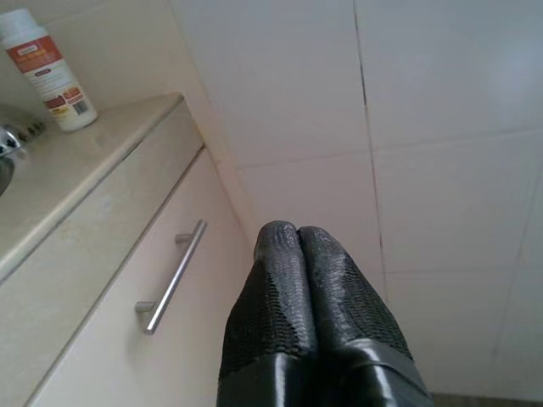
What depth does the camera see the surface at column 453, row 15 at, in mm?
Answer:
333
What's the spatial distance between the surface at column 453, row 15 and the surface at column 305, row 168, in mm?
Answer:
238
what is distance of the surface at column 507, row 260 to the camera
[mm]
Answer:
518
